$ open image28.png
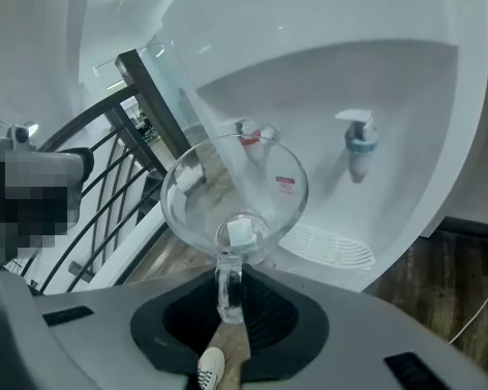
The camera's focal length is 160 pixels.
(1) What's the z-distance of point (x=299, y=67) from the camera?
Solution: 9.1 centimeters.
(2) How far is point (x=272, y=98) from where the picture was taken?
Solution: 12.9 centimeters.
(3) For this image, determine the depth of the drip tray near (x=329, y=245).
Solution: 24.9 centimeters.
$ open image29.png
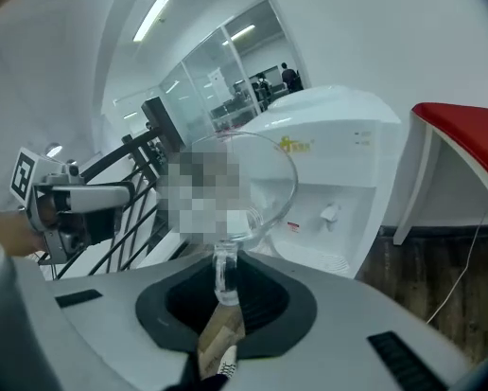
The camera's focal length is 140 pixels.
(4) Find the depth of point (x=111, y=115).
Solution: 208.2 centimeters.
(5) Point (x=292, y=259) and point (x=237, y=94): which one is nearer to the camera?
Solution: Point (x=292, y=259).
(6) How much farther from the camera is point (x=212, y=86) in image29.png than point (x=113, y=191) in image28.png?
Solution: 52.8 centimeters.
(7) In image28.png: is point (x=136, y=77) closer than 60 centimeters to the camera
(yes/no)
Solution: No.
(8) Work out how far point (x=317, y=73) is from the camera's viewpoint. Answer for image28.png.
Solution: 9.0 centimeters.
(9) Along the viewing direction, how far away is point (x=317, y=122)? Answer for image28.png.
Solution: 12.9 centimeters.
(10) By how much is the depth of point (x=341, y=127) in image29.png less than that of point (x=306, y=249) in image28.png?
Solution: 12.2 centimeters.
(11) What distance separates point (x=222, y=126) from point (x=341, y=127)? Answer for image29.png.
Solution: 326.4 centimeters.
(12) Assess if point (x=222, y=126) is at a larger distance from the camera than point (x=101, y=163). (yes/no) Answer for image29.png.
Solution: Yes.
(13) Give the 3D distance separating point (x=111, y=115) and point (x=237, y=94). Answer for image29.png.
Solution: 282.3 centimeters.
